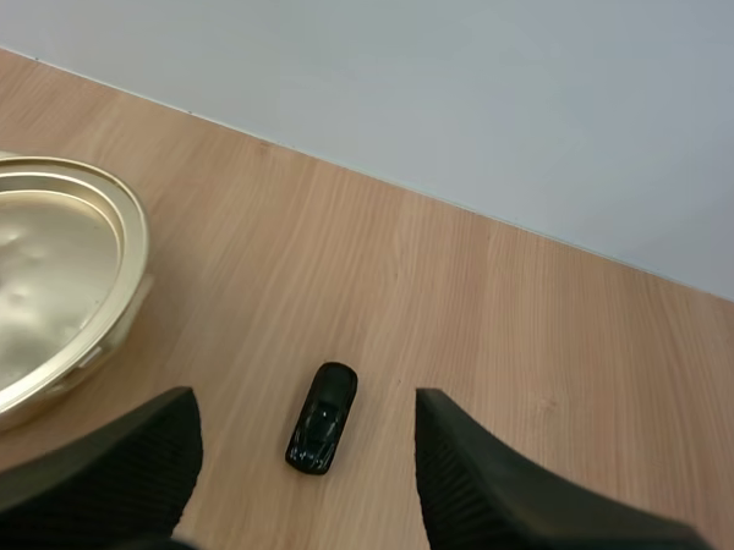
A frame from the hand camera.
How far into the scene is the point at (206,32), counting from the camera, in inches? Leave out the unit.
14.0
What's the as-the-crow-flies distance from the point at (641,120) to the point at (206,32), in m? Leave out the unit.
0.326
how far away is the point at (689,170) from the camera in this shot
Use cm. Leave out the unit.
35.6
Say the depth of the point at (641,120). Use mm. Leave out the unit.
336
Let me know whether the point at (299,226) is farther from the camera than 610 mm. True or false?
False
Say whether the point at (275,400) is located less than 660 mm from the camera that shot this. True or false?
True
